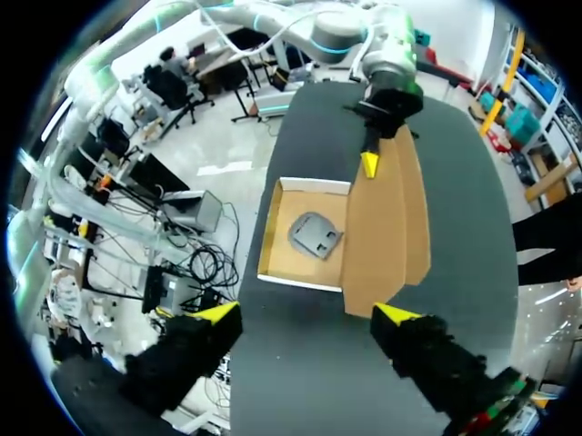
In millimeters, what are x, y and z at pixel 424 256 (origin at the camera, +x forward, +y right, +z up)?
(136, 100, -20)

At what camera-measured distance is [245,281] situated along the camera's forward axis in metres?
0.36

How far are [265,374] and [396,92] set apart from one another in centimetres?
51.3

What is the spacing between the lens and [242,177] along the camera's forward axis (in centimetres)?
141.3

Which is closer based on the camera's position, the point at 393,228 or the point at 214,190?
the point at 393,228

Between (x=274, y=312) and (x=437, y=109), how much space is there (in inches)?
32.32

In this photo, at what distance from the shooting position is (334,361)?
285 mm

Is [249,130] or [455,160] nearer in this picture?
[455,160]

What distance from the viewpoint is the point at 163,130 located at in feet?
6.56

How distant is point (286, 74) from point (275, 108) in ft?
1.15

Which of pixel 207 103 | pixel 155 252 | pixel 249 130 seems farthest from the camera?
pixel 207 103

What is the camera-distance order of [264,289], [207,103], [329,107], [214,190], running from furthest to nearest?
[207,103] → [214,190] → [329,107] → [264,289]

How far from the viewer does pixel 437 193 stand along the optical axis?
35.9 centimetres

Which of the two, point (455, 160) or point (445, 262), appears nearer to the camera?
point (445, 262)

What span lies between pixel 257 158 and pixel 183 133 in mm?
1483

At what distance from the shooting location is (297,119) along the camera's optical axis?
495 millimetres

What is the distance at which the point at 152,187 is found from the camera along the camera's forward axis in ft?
3.57

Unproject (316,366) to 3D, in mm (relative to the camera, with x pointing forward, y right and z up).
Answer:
(286, 24, -244)

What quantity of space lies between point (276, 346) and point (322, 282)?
0.497 ft

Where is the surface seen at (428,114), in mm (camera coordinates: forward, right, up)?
(447, 421, 399)

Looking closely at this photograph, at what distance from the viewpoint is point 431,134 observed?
41.7 centimetres

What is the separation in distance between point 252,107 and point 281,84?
543mm

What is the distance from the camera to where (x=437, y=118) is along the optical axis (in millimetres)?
439
